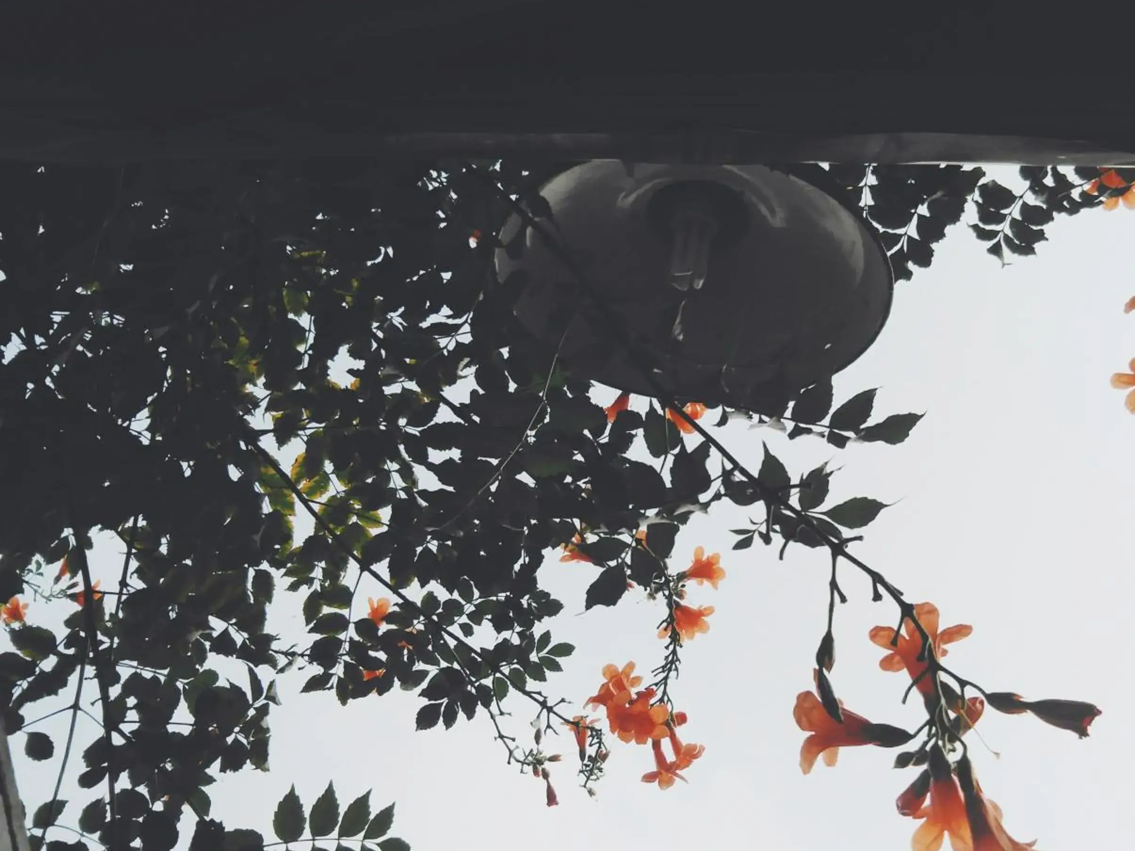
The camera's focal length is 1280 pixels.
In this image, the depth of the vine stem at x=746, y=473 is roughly 1213mm.
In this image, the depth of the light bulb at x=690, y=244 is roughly 1039mm.
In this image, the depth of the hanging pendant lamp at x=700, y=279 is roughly 1025mm.
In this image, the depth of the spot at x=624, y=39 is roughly 746mm.
